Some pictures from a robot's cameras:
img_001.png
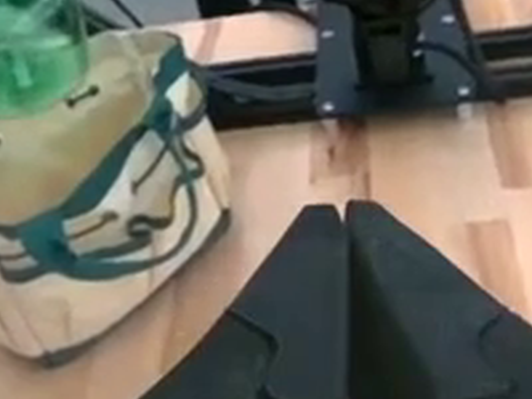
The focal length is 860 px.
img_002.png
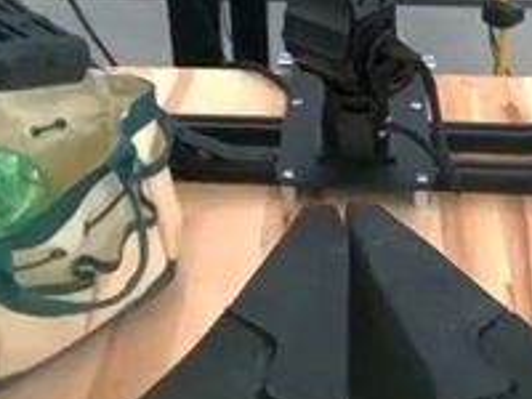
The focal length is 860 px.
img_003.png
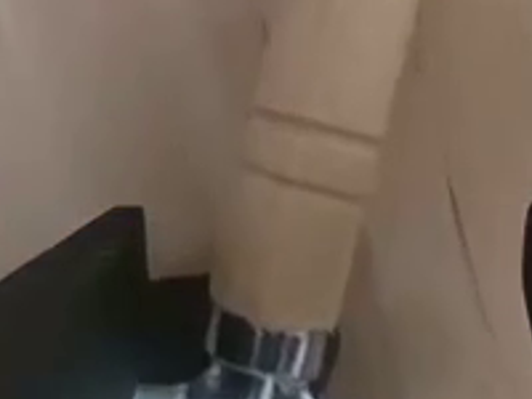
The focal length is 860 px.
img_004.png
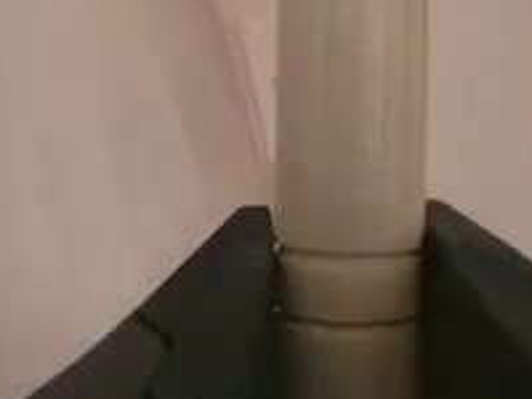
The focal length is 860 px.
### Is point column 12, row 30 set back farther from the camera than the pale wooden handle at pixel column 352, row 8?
yes

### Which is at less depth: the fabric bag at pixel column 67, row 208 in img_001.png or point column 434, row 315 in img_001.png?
point column 434, row 315 in img_001.png

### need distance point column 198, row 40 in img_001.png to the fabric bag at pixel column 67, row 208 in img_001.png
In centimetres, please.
38.5 centimetres

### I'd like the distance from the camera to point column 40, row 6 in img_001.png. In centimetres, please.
44.2 centimetres

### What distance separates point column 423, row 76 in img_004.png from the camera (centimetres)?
9.9 centimetres

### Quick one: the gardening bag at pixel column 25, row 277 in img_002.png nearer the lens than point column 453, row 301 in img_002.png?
no

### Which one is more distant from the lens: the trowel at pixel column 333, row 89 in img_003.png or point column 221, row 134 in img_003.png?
point column 221, row 134 in img_003.png

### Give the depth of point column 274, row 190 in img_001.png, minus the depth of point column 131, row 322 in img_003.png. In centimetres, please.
57.0 centimetres

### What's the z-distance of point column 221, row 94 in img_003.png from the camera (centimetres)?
13.4 centimetres

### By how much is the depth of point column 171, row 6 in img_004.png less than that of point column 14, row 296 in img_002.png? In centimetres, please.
22.2 centimetres

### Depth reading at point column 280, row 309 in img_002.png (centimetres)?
7.6 centimetres

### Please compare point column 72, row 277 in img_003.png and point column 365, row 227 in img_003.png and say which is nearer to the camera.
point column 72, row 277 in img_003.png

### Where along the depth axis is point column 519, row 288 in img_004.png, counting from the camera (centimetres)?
8.2 centimetres

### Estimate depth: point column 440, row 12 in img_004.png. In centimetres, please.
26.1 centimetres

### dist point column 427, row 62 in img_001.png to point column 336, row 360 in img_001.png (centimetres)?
65.8 centimetres

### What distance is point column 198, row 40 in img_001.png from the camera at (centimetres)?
83.0 centimetres

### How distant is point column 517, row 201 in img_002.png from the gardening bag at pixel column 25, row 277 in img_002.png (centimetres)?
40.1 centimetres

